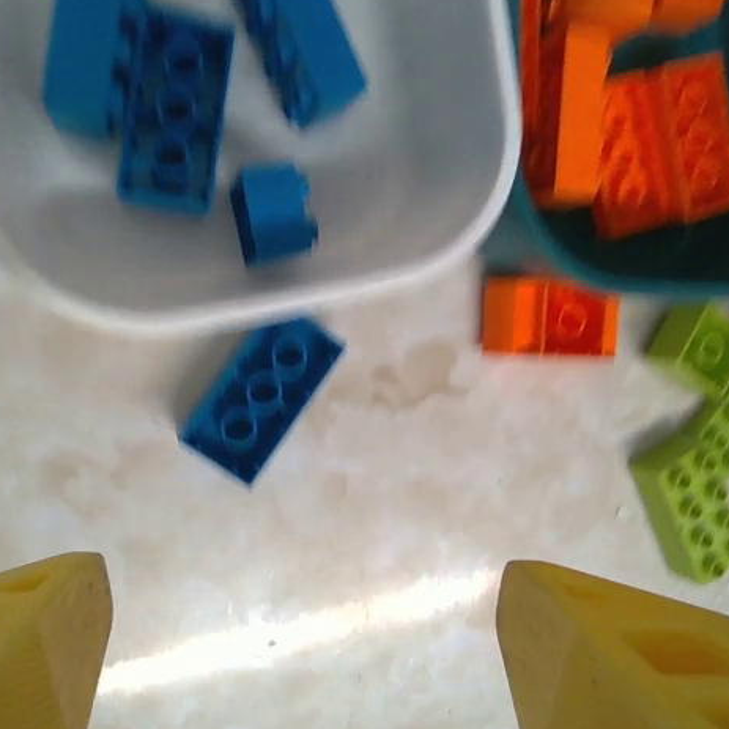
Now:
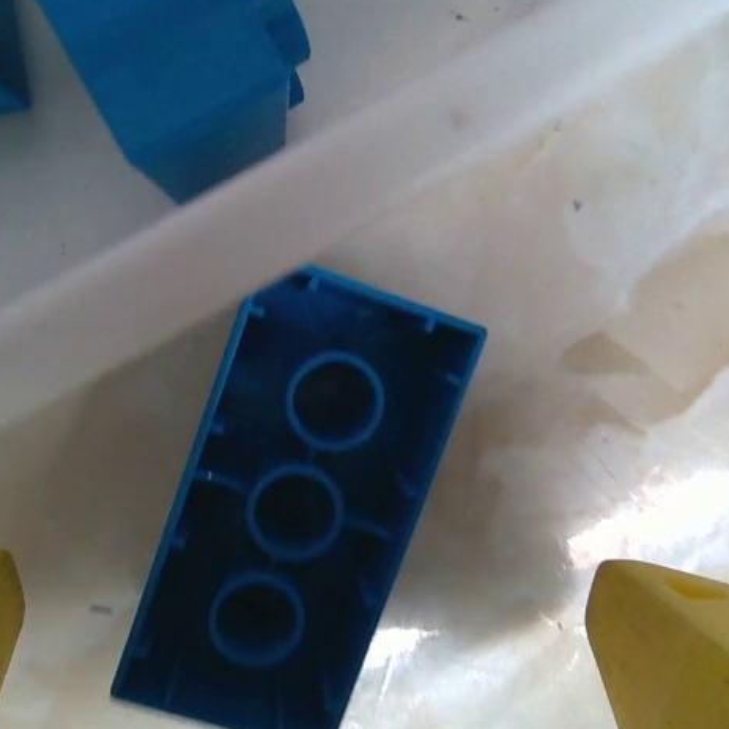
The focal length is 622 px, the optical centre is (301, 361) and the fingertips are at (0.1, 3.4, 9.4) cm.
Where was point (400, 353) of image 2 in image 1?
[315, 346]
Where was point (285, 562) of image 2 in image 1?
[255, 414]
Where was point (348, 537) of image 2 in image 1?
[277, 413]
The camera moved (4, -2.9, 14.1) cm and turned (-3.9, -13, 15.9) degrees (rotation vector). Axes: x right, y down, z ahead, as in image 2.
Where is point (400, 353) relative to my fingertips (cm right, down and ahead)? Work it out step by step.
Match in image 1: (315, 346)
Lens distortion: small
With the camera's turn undone = (315, 346) rotated by (3.9, 13, -15.9) degrees = (447, 279)
Shift in y = 279 − 353 = -74 px
Pixels from centre = 279 − 361 = -82 px
Depth = (focal length × move down − pixels from centre × move ahead) ÷ shift = (622 × (-2.9) − (-82) × 14.1) ÷ (-74) = (-1803.8 − (-1156.2)) ÷ (-74) = -647.6 ÷ (-74) = 8.8 cm
Right of the camera = (x − centre x) × depth ÷ focal length = (400 − 301) × 8.8 ÷ 622 = 1.4 cm
Down from the camera = (y − centre y) × depth ÷ focal length = (353 − 361) × 8.8 ÷ 622 = -0.1 cm
Offset = (right, down, depth) − fingertips = (1.4, -0.1, 8.8) − (0.1, 3.4, 9.4) = (1.3, -3.5, -0.6) cm
Between the fingers? no
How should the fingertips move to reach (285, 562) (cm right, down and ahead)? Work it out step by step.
Match in image 1: (255, 414)
Lens distortion: small
With the camera's turn undone = (255, 414) rotated by (3.9, 13, -15.9) degrees = (406, 363)
Shift in y = 363 − 562 = -199 px
Pixels from centre = 363 − 361 = 2 px
Depth = (focal length × move down − pixels from centre × move ahead) ÷ shift = (622 × (-2.9) − 2 × 14.1) ÷ (-199) = (-1803.8 − 28.2) ÷ (-199) = -1832 ÷ (-199) = 9.2 cm
Right of the camera = (x − centre x) × depth ÷ focal length = (285 − 301) × 9.2 ÷ 622 = -0.2 cm
Down from the camera = (y − centre y) × depth ÷ focal length = (562 − 361) × 9.2 ÷ 622 = 3.0 cm
Offset = (right, down, depth) − fingertips = (-0.2, 3.0, 9.2) − (0.1, 3.4, 9.4) = (-0.3, -0.4, -0.2) cm
Between the fingers? yes
